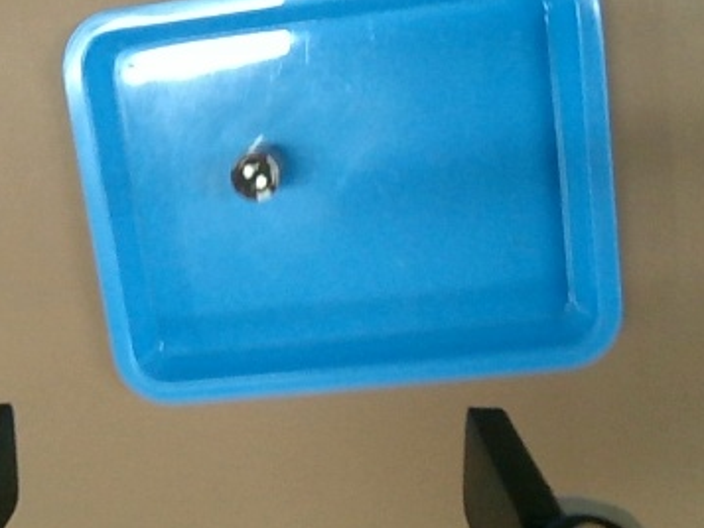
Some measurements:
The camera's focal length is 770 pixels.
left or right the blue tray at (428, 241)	right
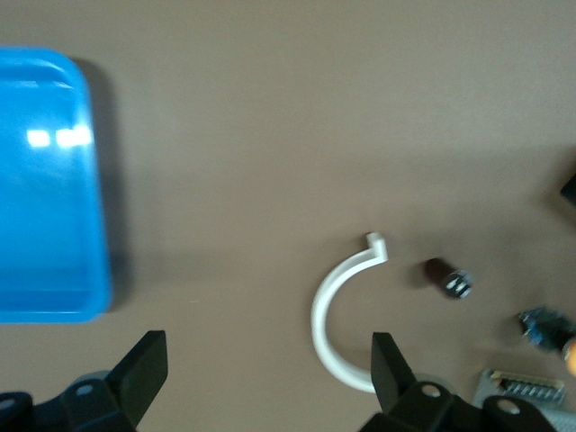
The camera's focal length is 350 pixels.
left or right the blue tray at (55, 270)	left
